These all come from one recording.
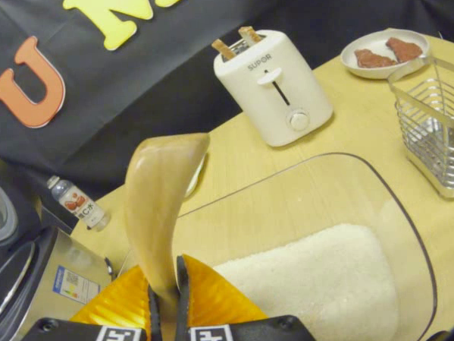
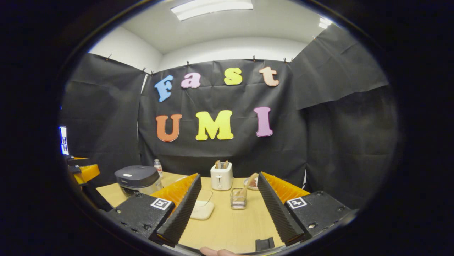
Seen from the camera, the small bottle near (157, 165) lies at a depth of 72.7 cm.
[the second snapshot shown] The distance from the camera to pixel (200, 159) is 99.1 cm.
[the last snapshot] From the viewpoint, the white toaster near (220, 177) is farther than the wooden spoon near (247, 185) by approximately 16.6 cm.
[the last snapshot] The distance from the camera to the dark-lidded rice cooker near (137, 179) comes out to 30.4 cm.
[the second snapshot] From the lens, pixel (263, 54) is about 121.7 cm away.
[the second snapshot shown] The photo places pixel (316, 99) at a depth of 68.9 cm.
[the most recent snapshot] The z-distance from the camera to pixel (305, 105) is 84.6 cm.
